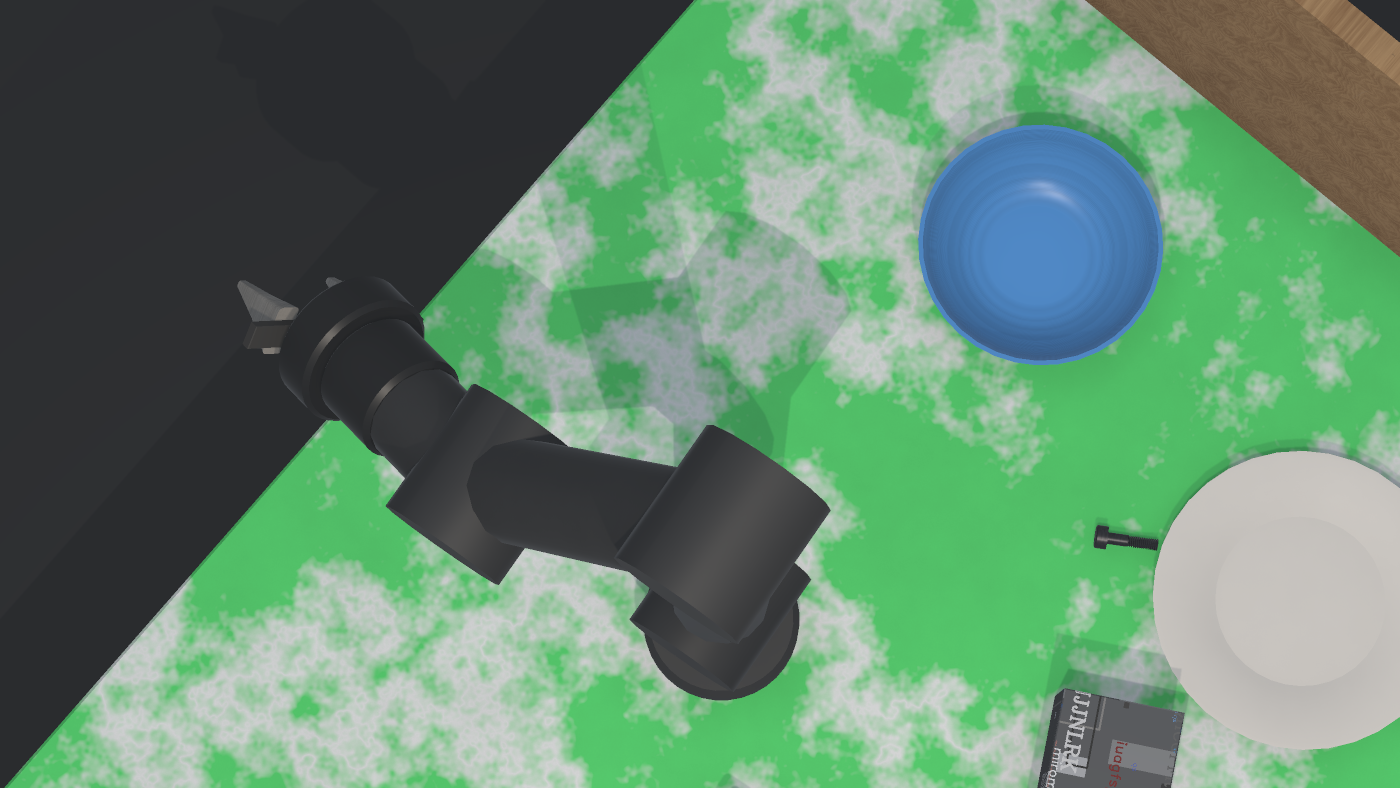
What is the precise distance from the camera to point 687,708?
241.8 centimetres

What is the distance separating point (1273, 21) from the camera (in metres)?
2.236

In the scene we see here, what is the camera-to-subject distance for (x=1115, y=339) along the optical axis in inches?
94.86

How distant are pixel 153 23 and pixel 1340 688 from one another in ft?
4.384

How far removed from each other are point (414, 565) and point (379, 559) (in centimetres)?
2.3

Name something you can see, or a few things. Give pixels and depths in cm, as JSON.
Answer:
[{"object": "plate", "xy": [1287, 599], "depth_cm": 242.1}]

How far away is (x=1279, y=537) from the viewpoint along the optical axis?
2.427m

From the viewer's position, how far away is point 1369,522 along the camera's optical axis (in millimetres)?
2423

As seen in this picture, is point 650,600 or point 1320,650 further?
point 1320,650

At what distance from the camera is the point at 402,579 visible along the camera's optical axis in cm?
243.2

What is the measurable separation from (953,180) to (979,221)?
0.039 metres

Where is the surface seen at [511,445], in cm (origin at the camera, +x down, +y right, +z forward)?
(2.8, -10.3, 202.7)

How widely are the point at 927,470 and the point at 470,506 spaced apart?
1.620ft

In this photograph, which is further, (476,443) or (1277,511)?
(1277,511)

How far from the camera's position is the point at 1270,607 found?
242.0 centimetres

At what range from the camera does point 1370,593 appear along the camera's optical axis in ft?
7.943

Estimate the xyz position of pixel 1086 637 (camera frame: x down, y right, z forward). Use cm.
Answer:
(15.8, 25.1, 242.3)
